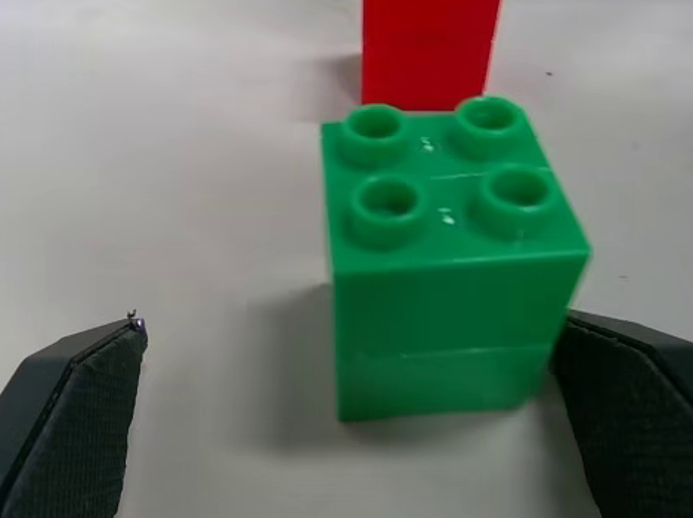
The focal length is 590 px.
What's the depth of the green cube at x=460, y=251 in this frame?
[A] 0.030 meters
[B] 0.047 meters
[C] 0.019 meters
[D] 0.074 meters
=> [D]
need width of the green cube at x=460, y=251
=> 0.032 meters
Sanity check: how long is the green cube at x=460, y=251 really?
[A] 0.103 meters
[B] 0.048 meters
=> [B]
